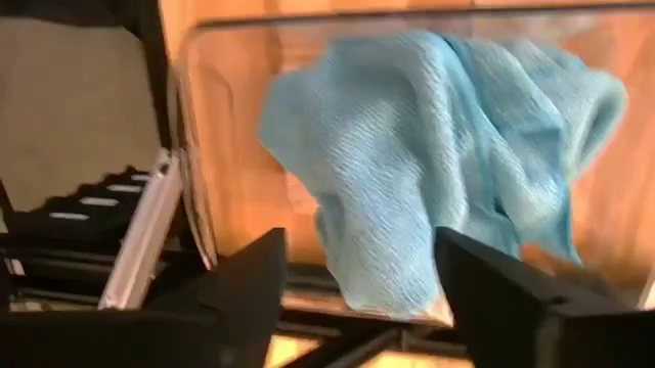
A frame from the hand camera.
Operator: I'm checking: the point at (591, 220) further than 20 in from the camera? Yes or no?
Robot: No
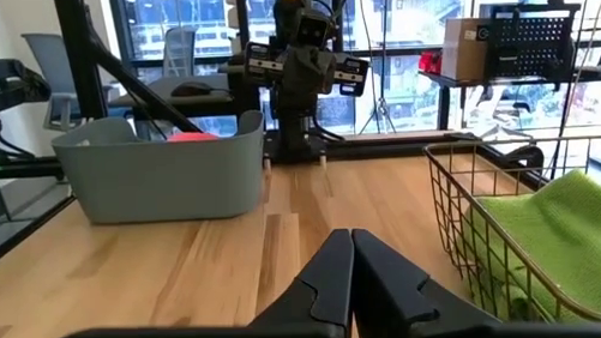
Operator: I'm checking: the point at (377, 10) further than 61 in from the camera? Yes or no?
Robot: Yes
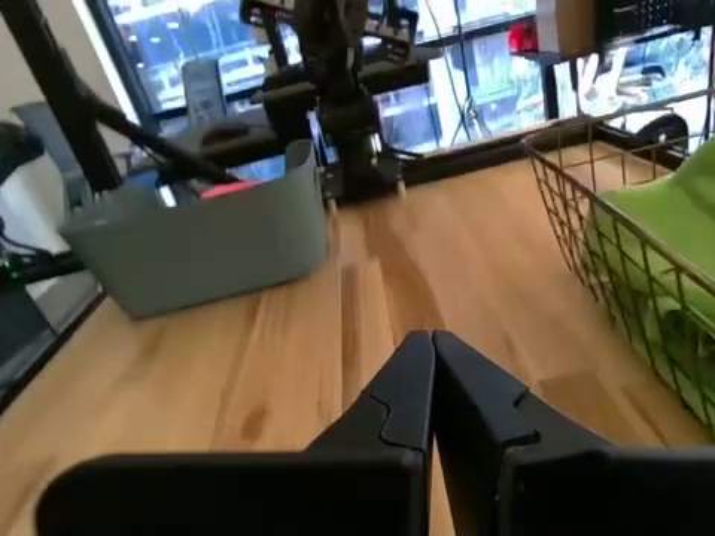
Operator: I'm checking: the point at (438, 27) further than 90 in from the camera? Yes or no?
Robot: Yes
